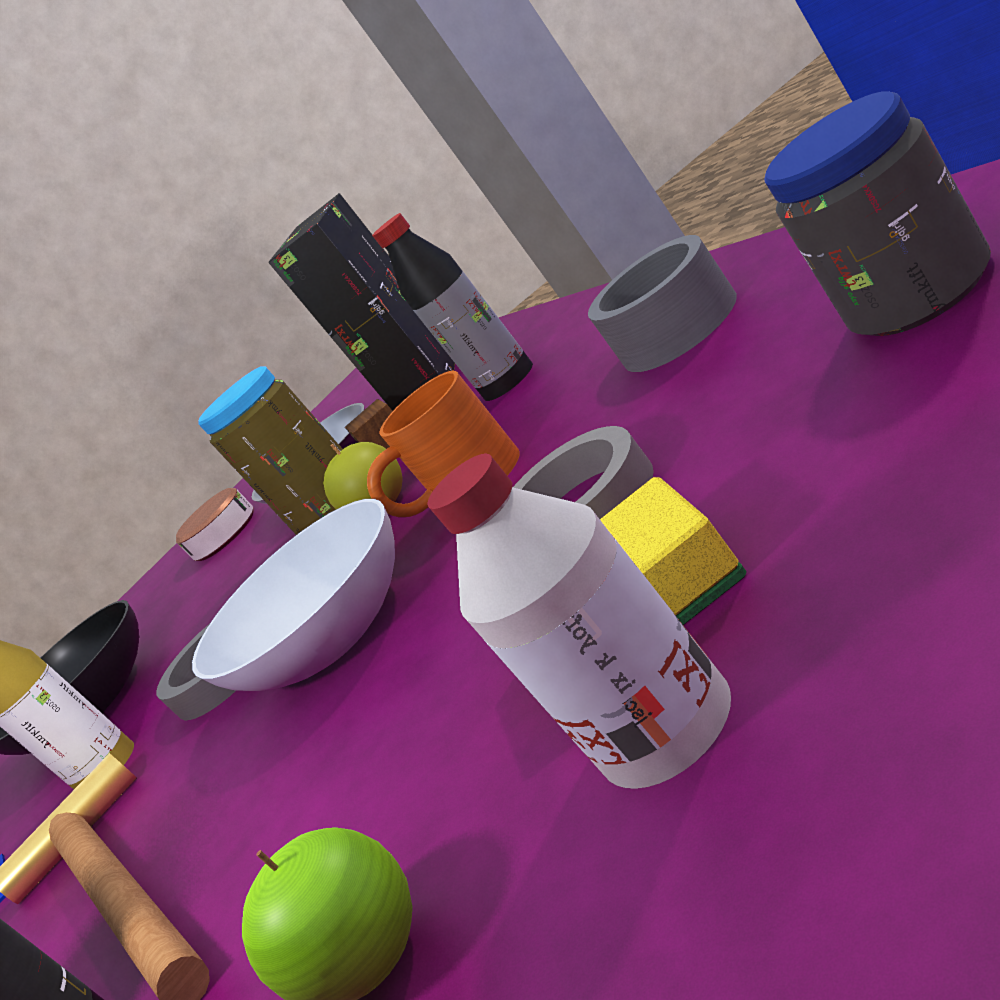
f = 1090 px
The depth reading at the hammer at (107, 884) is 61.7 cm.
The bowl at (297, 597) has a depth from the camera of 81.2 cm.
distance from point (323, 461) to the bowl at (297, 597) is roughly 17.5 cm
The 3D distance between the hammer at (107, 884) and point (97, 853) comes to 5.5 cm.
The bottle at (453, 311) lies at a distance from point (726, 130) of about 326.3 cm.
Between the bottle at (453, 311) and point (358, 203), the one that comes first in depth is the bottle at (453, 311).
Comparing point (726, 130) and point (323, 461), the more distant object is point (726, 130).
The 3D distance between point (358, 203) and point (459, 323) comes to 286.3 cm.
